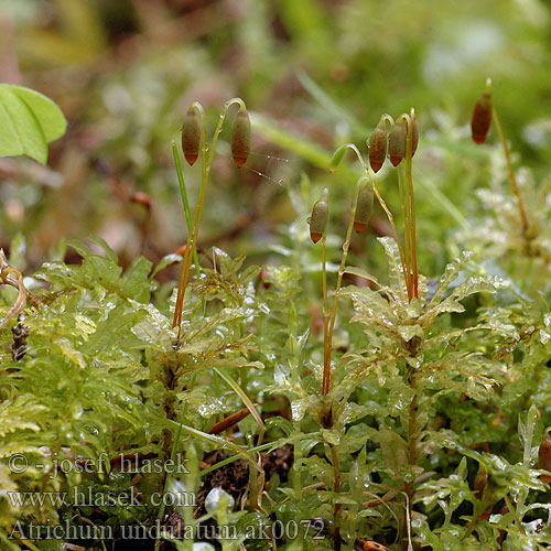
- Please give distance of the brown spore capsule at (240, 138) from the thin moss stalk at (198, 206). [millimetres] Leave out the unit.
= 5
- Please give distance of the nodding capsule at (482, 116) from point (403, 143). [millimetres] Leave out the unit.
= 14
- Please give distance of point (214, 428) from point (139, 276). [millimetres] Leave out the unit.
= 12
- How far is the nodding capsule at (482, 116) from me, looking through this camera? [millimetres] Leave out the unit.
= 75
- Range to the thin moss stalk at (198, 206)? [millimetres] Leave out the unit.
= 65
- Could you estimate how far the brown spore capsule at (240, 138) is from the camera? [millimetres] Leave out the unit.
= 64
